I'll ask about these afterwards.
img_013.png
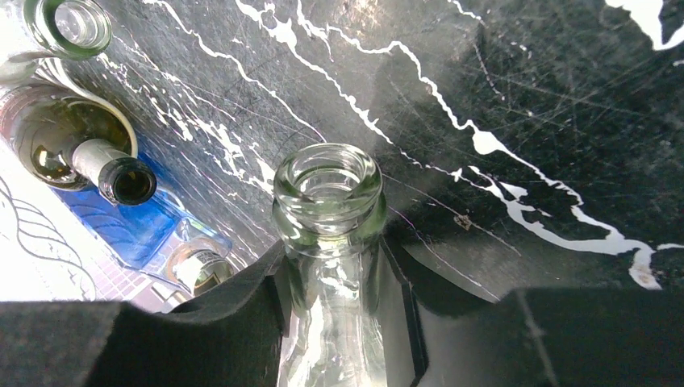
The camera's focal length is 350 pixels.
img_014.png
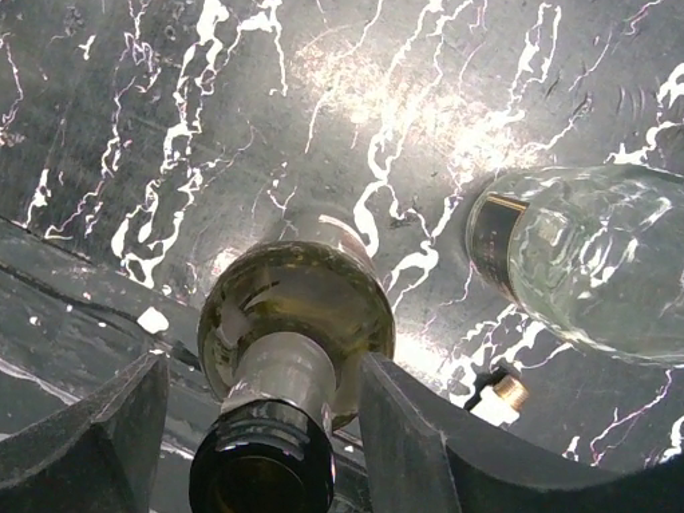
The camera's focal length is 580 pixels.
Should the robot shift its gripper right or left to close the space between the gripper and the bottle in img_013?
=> Left
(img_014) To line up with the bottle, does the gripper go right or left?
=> Right
